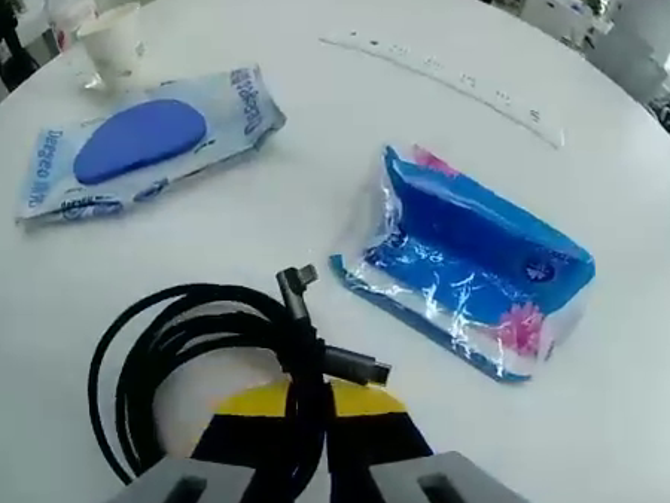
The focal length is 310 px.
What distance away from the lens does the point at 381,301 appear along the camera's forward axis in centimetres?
15.7

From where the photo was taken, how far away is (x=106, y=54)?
0.186 m

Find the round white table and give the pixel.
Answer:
(661, 389)

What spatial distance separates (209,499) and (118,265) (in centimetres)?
15.2

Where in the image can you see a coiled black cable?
[185, 344]

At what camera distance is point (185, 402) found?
12.3cm

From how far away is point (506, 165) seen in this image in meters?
0.222

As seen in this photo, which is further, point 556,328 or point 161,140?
point 161,140

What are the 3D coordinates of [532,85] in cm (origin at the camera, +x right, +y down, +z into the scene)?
(26.9, -21.9, 31.7)

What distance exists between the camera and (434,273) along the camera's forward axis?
16.1 cm

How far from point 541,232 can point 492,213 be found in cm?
3.0

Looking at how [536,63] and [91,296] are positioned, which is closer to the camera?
[91,296]

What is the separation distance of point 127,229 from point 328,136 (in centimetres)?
15.1

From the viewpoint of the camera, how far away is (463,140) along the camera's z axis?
0.756 ft

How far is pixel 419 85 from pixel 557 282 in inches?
8.61

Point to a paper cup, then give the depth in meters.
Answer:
[113,46], 0.184 meters

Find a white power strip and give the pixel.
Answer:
[445, 76]

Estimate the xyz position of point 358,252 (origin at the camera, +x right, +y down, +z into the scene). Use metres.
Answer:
(0.012, 0.000, 0.166)

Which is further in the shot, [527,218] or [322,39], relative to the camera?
[322,39]

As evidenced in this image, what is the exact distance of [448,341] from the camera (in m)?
0.150

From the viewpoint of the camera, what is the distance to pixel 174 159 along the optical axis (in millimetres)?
185

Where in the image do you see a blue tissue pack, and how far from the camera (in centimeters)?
(468,264), 16.1 centimeters

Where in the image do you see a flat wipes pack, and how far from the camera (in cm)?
(148, 145), 18.4 cm
